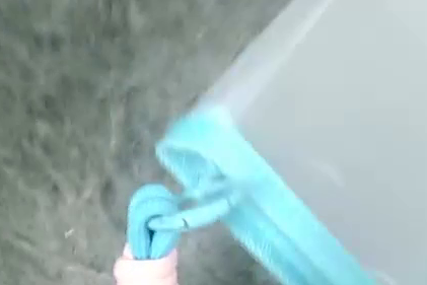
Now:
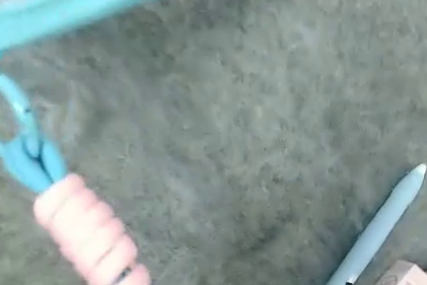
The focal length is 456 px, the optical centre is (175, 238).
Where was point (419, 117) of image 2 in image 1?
out of view
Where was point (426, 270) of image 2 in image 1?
out of view
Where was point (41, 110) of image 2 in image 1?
out of view
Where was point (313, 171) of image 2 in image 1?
out of view
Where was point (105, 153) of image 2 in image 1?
out of view
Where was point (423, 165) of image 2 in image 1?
out of view
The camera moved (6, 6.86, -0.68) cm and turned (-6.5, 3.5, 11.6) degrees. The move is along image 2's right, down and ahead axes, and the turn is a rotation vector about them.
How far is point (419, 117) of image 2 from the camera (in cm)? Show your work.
Same point in image 1: out of view, so can't triangulate
Depth by eye ≈ 24.9 cm
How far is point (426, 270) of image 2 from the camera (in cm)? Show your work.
Same point in image 1: out of view, so can't triangulate
Depth by eye ≈ 26.2 cm
